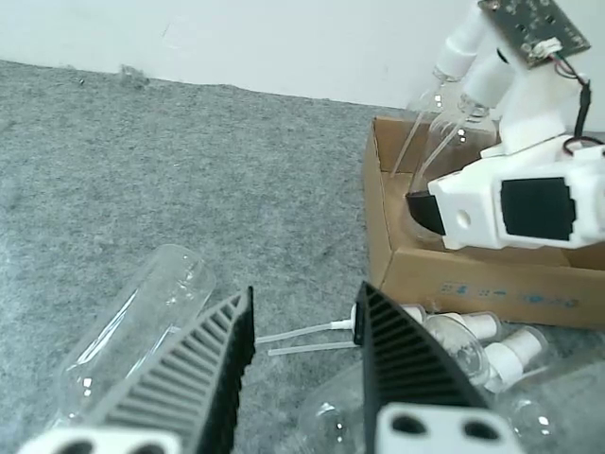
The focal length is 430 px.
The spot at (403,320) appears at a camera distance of 112 millimeters.
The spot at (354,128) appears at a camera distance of 428 millimeters.
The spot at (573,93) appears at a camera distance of 200 millimeters.
